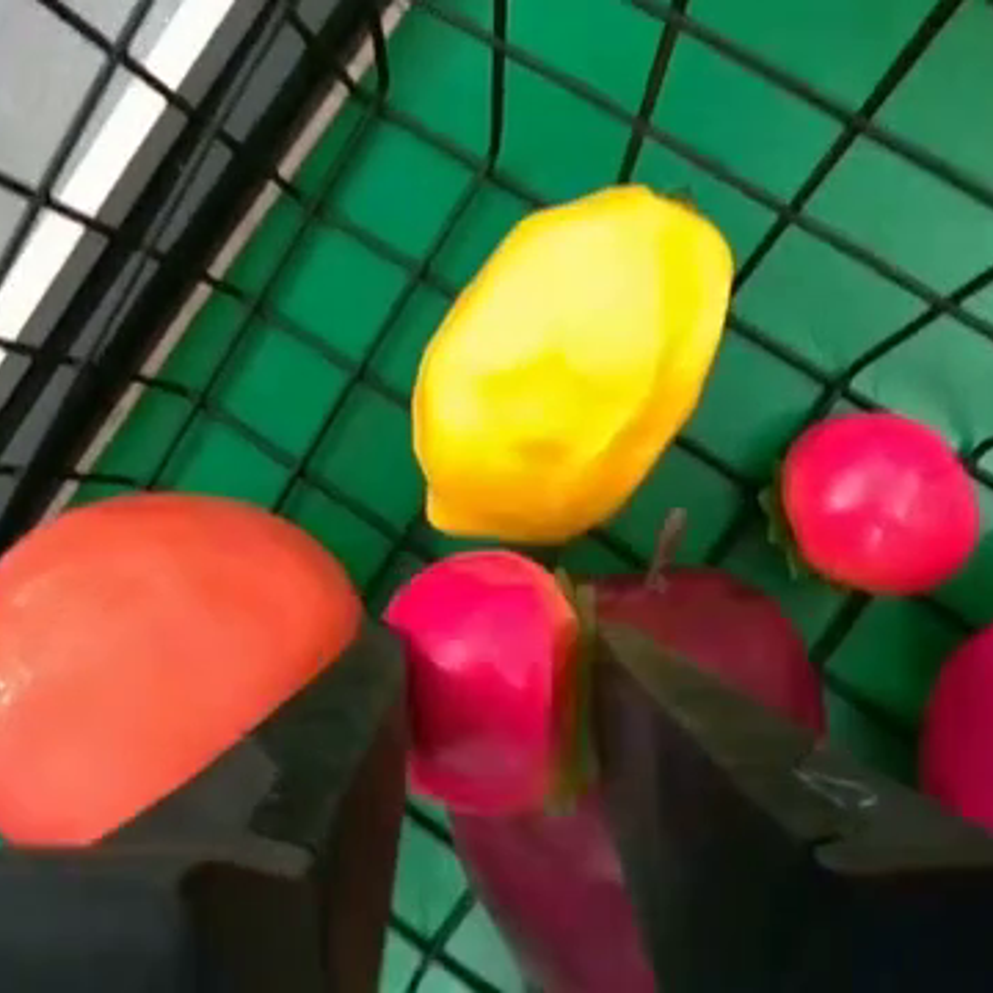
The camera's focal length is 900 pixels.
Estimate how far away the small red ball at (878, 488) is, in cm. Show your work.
Real size ≈ 3.2 cm
Opposite edges: (878, 412), (878, 594)
Size in the image = 594 − 412 = 182 px
Distance = focal length × real size / size in the image = 900 × 3.2 / 182 = 15.8 cm
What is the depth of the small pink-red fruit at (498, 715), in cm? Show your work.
Real size ≈ 3.2 cm
Opposite edges: (474, 553), (514, 815)
Size in the image = √((514 − 474)² + (815 − 553)²) = 265 px
Distance = focal length × real size / size in the image = 900 × 3.2 / 265 = 10.9 cm
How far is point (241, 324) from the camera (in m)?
0.204
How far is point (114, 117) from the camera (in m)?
0.190
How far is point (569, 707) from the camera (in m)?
0.105
